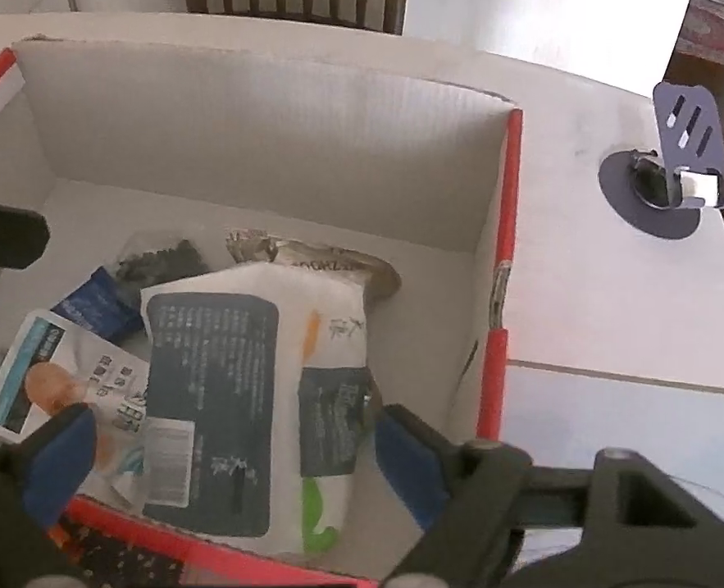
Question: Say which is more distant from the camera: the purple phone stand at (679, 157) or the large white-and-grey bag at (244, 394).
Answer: the purple phone stand

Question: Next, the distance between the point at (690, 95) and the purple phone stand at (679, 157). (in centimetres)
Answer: 4.6 cm

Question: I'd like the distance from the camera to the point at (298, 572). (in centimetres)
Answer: 15.0 cm

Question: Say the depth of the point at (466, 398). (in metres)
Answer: 0.231 m

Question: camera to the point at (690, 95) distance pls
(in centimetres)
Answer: 34.4 cm

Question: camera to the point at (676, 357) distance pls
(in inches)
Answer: 12.8 in

